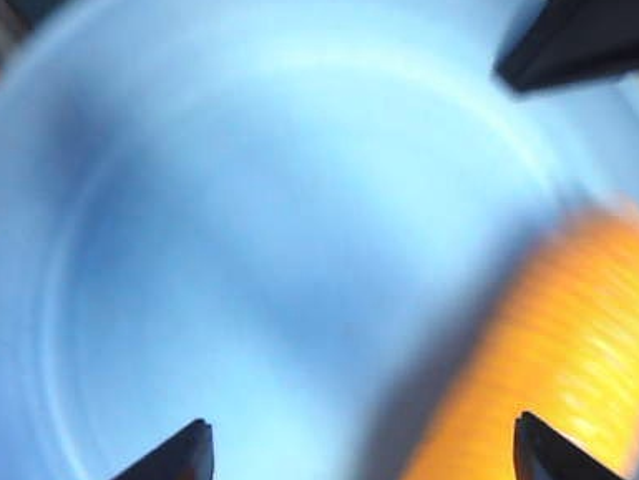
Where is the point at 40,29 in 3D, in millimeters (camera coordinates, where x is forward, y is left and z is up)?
(367, 130, 99)

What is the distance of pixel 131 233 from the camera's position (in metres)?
0.252

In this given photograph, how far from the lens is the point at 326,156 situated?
23.9 cm

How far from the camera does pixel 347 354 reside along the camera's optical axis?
0.225m

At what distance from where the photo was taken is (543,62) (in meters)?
0.212

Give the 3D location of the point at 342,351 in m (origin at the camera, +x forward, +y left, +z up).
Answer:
(0.225, -0.007, -0.033)

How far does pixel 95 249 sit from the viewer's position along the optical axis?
0.258 metres

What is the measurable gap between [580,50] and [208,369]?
14.0 cm

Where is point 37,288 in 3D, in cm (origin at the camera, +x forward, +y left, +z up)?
(25.4, 9.2, -1.6)

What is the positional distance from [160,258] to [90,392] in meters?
0.050

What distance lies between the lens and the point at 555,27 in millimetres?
206

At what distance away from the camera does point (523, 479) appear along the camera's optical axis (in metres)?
0.112

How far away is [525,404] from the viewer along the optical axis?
20.8cm

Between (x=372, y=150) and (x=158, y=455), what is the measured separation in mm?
153

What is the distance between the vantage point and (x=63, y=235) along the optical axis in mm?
261
